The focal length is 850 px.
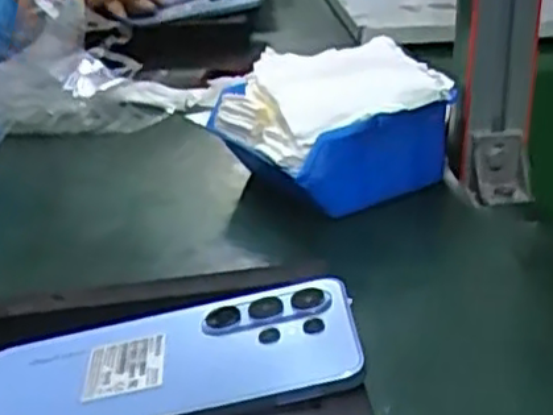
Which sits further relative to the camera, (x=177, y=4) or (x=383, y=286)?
(x=177, y=4)

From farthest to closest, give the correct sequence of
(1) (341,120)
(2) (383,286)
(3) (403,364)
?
(1) (341,120) > (2) (383,286) > (3) (403,364)

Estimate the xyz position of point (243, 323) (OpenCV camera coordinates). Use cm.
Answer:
(-1.5, 5.3, 38.5)

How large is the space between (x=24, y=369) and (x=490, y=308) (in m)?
0.23

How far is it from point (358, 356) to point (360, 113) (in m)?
0.23

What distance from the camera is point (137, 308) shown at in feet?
1.37

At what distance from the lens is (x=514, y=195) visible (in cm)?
54.9

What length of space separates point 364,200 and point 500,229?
0.09 metres

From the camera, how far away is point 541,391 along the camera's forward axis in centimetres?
38.0

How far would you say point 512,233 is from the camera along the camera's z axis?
52.4 centimetres

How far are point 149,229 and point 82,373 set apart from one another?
0.20 meters

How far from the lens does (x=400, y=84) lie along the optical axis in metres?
0.55

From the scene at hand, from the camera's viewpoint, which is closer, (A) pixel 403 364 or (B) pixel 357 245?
(A) pixel 403 364

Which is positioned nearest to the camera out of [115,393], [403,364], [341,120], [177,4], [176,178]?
[115,393]

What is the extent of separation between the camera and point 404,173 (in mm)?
562

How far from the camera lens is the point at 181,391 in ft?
1.16

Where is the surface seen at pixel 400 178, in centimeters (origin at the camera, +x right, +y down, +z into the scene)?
(8.2, -1.9, 56.2)

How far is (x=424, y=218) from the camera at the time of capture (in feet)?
1.76

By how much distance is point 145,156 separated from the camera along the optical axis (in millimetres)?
705

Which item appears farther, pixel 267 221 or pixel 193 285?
pixel 267 221

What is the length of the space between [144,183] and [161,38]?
362 millimetres

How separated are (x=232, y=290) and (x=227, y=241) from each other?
0.428 ft

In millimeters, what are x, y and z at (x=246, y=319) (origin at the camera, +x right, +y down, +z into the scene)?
(-14, 51, 386)
